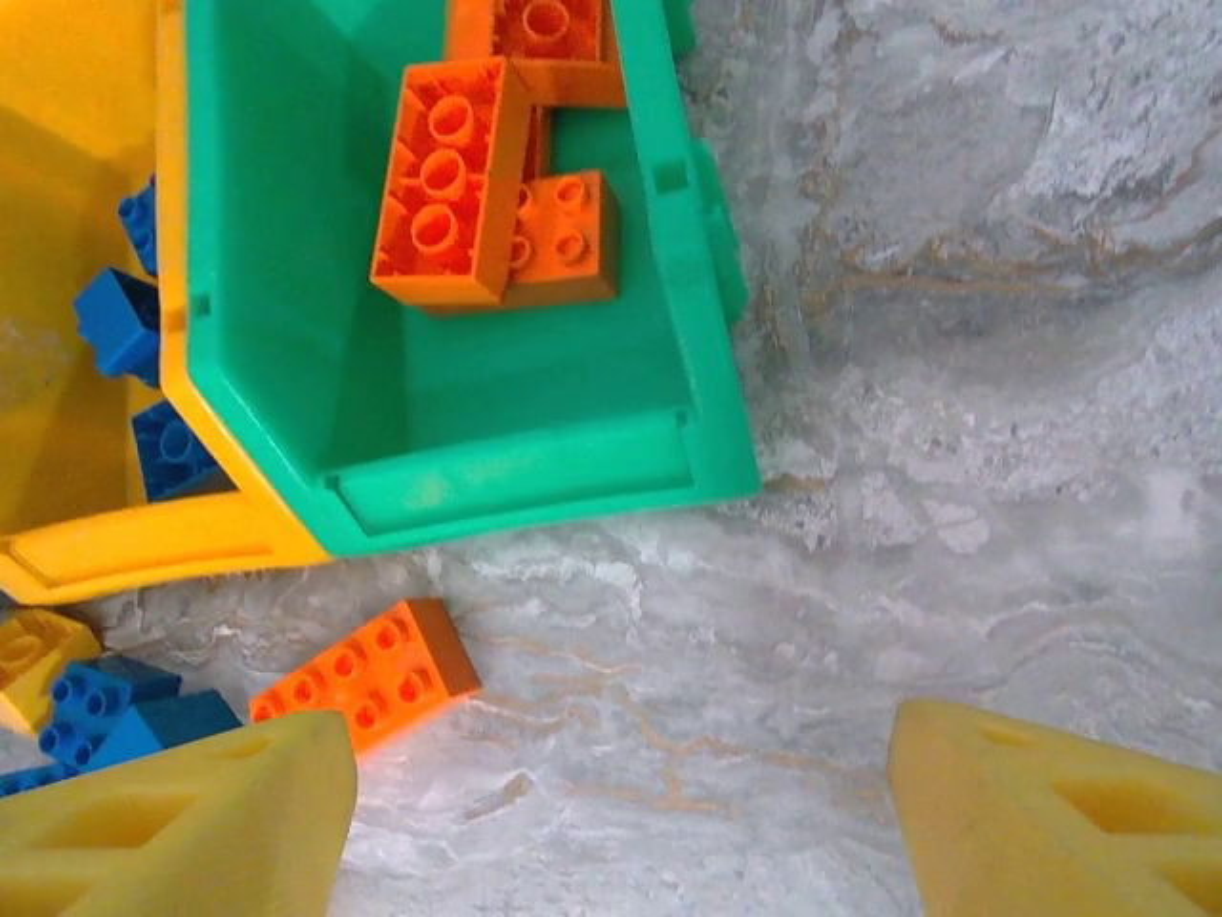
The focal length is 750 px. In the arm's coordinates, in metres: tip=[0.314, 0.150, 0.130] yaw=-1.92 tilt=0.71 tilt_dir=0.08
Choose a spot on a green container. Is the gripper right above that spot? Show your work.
Green container: pixel (405, 428)
Spot straight below the gripper: (764, 667)
Error right in the image ~ -0.106 m
Error up in the image ~ 0.073 m
Image right, in the arm's axes = (cos(yaw), sin(yaw)) = (cos(-1.92), sin(-1.92)) = (-0.342, -0.940)
Image up, in the arm's axes = (-sin(yaw), cos(yaw)) = (0.940, -0.342)
Move = error right * image right + error up * image up = -0.106 * (-0.342, -0.940) + 0.073 * (0.940, -0.342) = (0.105, 0.075) m
New position = tip + move = (0.314, 0.150) + (0.105, 0.075) = (0.419, 0.225) m
Length of the move = sqrt(0.105**2 + 0.075**2) = 0.129 m
Lined up (within 0.02 m)? 0.129 >= 0.02, so no
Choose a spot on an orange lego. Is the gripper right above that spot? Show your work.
Orange lego: pixel (401, 669)
Spot straight below the gripper: (764, 667)
Error right in the image ~ -0.099 m
Error up in the image ~ 0.000 m
Image right, in the arm's axes = (cos(yaw), sin(yaw)) = (cos(-1.92), sin(-1.92)) = (-0.342, -0.940)
Image up, in the arm's axes = (-sin(yaw), cos(yaw)) = (0.940, -0.342)
Move = error right * image right + error up * image up = -0.099 * (-0.342, -0.940) + 0.000 * (0.940, -0.342) = (0.034, 0.093) m
New position = tip + move = (0.314, 0.150) + (0.034, 0.093) = (0.348, 0.243) m
Length of the move = sqrt(0.034**2 + 0.093**2) = 0.099 m
Lined up (within 0.02 m)? 0.099 >= 0.02, so no
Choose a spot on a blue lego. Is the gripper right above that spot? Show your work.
Blue lego: pixel (117, 306)
Spot straight below the gripper: (764, 667)
Error right in the image ~ -0.199 m
Error up in the image ~ 0.117 m
Image right, in the arm's axes = (cos(yaw), sin(yaw)) = (cos(-1.92), sin(-1.92)) = (-0.342, -0.940)
Image up, in the arm's axes = (-sin(yaw), cos(yaw)) = (0.940, -0.342)
Move = error right * image right + error up * image up = -0.199 * (-0.342, -0.940) + 0.117 * (0.940, -0.342) = (0.178, 0.147) m
New position = tip + move = (0.314, 0.150) + (0.178, 0.147) = (0.492, 0.297) m
Length of the move = sqrt(0.178**2 + 0.147**2) = 0.231 m
Lined up (within 0.02 m)? 0.231 >= 0.02, so no
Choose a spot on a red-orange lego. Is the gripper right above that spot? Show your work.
Red-orange lego: pixel (562, 46)
Spot straight below the gripper: (764, 667)
Error right in the image ~ -0.042 m
Error up in the image ~ 0.173 m
Image right, in the arm's axes = (cos(yaw), sin(yaw)) = (cos(-1.92), sin(-1.92)) = (-0.342, -0.940)
Image up, in the arm's axes = (-sin(yaw), cos(yaw)) = (0.940, -0.342)
Move = error right * image right + error up * image up = -0.042 * (-0.342, -0.940) + 0.173 * (0.940, -0.342) = (0.177, -0.020) m
New position = tip + move = (0.314, 0.150) + (0.177, -0.020) = (0.491, 0.130) m
Length of the move = sqrt(0.177**2 + (-0.020)**2) = 0.178 m
Lined up (within 0.02 m)? 0.178 >= 0.02, so no
